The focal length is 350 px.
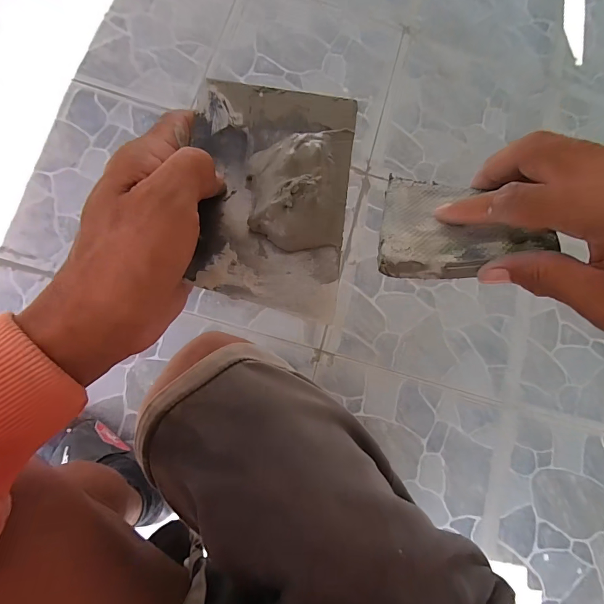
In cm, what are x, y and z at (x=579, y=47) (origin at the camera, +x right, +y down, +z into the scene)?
(67.2, -61.7, 84.8)

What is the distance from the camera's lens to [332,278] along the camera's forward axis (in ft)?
0.65

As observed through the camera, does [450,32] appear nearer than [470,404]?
No

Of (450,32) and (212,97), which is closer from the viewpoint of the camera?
(212,97)

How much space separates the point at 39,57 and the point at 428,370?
106.0 cm

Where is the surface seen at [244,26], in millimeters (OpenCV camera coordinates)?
(-128, -619, 787)

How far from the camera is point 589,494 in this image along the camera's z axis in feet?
2.26

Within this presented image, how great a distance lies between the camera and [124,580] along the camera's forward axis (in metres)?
0.21

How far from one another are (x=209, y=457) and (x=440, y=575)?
219 mm

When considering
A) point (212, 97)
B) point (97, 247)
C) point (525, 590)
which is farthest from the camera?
point (525, 590)

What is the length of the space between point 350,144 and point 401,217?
0.184 feet

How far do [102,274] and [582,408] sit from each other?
35.52 inches

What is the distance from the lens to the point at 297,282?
0.633ft

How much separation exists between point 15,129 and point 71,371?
0.89 metres

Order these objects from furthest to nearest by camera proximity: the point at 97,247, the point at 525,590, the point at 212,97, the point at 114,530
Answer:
the point at 525,590 → the point at 114,530 → the point at 212,97 → the point at 97,247

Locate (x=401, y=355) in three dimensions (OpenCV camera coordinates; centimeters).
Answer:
(20.0, 10.8, 70.0)

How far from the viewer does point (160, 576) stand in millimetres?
251

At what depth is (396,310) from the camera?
0.72 metres

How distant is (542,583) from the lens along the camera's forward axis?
647 mm

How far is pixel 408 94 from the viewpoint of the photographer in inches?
31.47

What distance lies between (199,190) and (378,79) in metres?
0.81

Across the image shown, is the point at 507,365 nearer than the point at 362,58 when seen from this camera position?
Yes

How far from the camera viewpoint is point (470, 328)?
2.352 feet
